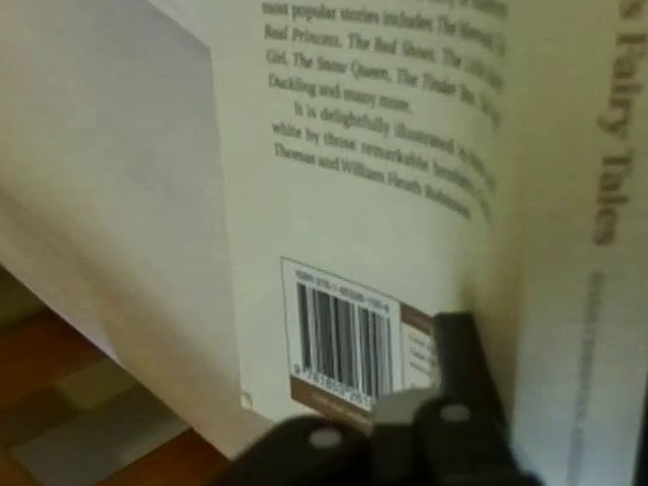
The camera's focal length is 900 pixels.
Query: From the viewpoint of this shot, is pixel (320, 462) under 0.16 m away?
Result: Yes
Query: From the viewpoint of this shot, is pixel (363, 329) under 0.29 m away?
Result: Yes
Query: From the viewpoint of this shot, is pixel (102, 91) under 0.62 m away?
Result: Yes
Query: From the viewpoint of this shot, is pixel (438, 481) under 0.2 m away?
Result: Yes
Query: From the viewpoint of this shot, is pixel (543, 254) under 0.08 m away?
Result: No
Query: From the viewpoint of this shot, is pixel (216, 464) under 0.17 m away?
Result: No
